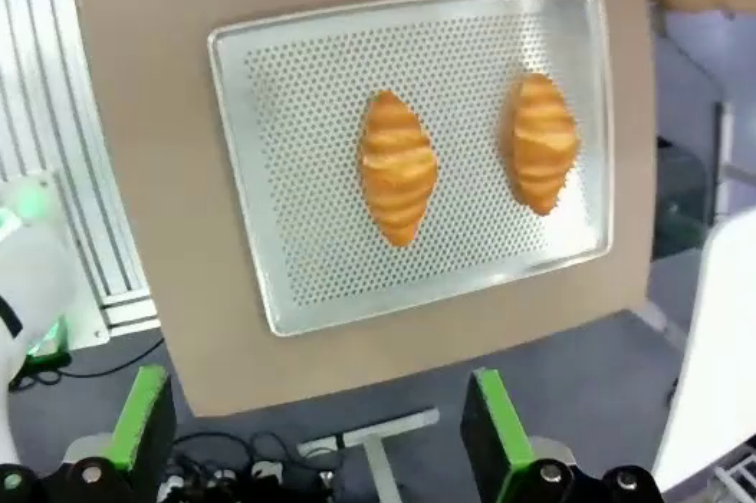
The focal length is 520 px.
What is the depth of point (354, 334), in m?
0.55
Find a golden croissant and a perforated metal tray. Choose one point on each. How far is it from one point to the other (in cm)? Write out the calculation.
Golden croissant: pixel (397, 155), depth ~ 45.1 cm
Perforated metal tray: pixel (298, 76), depth ~ 45.9 cm
Difference in the image plane ~ 11.5 cm
Depth difference = 45.9 - 45.1 = 0.8 cm
Straight-line distance = sqrt(difference in the image plane**2 + depth difference**2) = sqrt(11.5**2 + 0.8**2) = 11.5 cm
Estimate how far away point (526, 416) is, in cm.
182.0
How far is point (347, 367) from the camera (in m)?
0.57
